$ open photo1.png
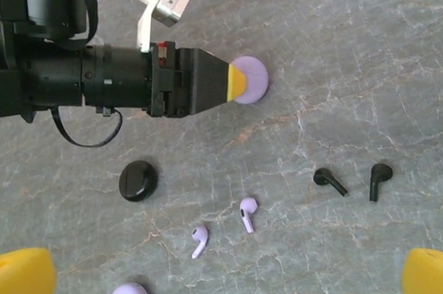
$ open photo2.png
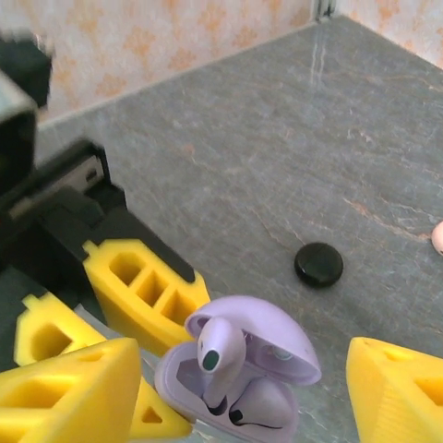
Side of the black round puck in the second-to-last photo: left.
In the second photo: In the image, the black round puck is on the right.
